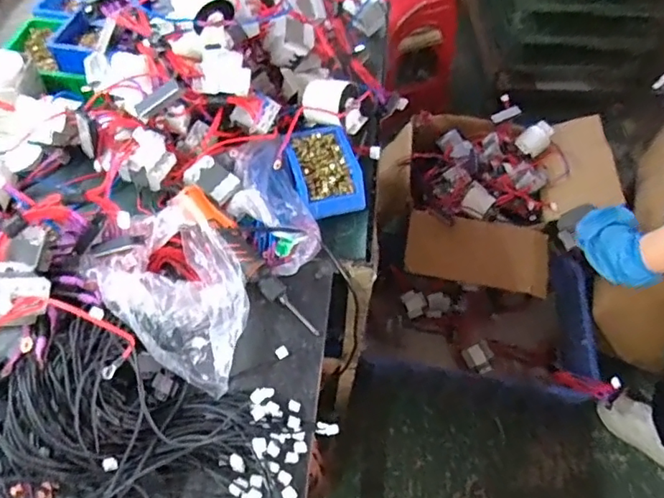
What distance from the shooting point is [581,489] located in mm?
1400

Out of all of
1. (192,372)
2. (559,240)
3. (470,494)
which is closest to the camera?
(192,372)

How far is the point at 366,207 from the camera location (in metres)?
0.905

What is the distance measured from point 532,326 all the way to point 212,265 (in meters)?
1.135

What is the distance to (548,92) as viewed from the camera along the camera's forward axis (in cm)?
226.3

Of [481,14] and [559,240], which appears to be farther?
[481,14]

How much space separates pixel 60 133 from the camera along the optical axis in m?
0.876

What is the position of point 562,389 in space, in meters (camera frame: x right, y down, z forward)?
(0.631, 0.386, 1.489)

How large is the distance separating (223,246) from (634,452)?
131.9cm

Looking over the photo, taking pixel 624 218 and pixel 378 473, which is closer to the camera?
pixel 624 218

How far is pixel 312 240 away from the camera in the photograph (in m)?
0.818

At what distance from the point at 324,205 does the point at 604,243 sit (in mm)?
703

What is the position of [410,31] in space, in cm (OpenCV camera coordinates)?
(27.1, -75.4, 189.5)

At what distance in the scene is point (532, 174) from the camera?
5.230 ft

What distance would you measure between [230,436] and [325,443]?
814 millimetres

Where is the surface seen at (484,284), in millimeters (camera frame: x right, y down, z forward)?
(431, 101, 1533)

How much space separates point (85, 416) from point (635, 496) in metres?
1.388

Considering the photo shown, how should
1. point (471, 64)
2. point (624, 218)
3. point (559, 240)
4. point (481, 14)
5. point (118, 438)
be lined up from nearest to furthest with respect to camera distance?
point (118, 438) < point (624, 218) < point (559, 240) < point (481, 14) < point (471, 64)

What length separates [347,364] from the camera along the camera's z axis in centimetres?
117.1

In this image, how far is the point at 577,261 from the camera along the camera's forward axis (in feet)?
5.090

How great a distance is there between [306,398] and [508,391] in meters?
0.959

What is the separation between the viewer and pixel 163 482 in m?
0.646

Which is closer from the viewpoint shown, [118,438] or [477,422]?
[118,438]
